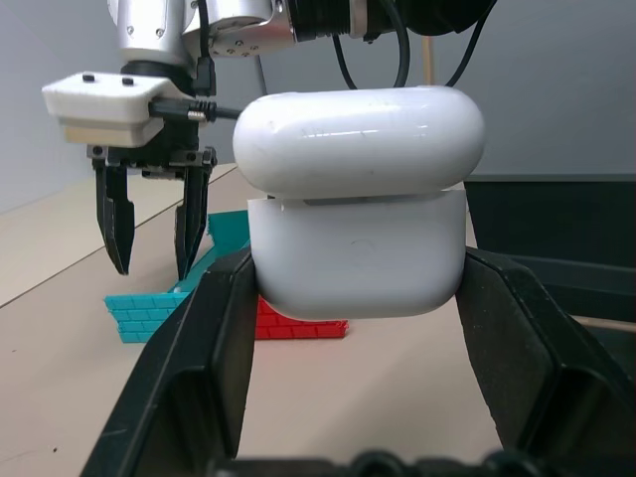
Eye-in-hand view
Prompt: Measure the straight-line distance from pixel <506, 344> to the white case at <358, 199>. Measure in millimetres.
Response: 39 millimetres

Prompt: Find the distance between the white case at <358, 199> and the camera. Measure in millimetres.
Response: 82 millimetres

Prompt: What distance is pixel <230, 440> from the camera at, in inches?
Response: 2.7 inches

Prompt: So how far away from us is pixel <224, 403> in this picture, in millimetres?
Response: 64 millimetres

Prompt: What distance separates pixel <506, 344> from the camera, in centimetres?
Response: 7.0 centimetres

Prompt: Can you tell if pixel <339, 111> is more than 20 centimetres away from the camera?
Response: no

